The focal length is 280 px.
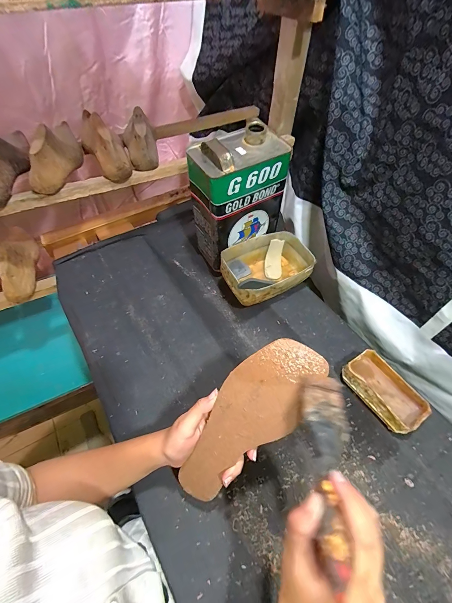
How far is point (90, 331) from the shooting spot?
52.9 cm

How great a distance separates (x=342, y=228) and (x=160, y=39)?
759 mm

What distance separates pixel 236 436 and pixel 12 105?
0.918 m

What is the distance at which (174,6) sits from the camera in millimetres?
738

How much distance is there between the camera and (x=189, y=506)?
14.89 inches

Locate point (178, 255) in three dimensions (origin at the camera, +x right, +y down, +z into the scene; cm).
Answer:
(-11.7, -11.3, 69.1)

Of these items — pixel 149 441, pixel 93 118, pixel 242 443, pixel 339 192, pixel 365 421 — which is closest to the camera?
pixel 242 443

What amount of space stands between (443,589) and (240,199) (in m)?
0.627

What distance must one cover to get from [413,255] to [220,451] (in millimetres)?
516

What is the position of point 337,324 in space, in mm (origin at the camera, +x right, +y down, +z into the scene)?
(223, 45, 554)

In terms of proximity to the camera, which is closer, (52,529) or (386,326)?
(52,529)

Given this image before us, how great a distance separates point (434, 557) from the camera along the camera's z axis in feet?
1.249

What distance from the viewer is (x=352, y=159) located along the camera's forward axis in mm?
592

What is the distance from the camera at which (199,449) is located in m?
0.325

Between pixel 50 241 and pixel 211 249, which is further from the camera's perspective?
pixel 50 241

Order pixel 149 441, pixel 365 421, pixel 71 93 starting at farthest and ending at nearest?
pixel 71 93, pixel 365 421, pixel 149 441

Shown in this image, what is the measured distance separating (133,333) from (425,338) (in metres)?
0.615

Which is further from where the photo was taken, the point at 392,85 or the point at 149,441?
the point at 392,85

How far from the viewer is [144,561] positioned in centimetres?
27.6

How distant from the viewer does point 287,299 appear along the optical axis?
0.585 meters

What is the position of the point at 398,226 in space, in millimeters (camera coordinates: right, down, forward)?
(340, -148, 550)

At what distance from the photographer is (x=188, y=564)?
34.3 centimetres

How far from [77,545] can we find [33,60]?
1002 mm
